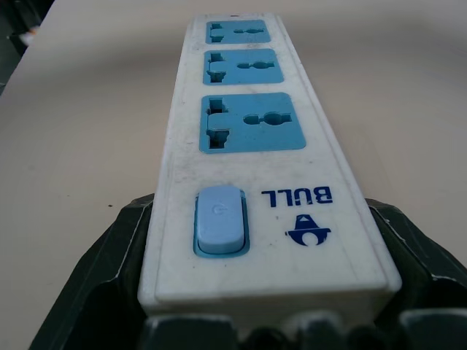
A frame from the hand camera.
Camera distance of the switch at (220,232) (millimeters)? 64 millimeters
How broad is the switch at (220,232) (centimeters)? 1.1 centimeters
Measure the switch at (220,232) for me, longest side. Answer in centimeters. 1.6 centimeters
